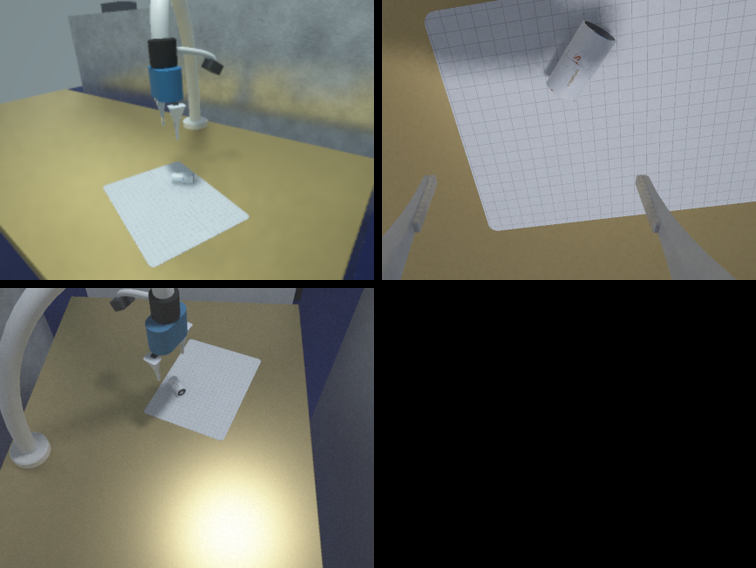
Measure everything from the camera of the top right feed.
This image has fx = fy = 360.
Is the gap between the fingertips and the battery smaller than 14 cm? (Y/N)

Y

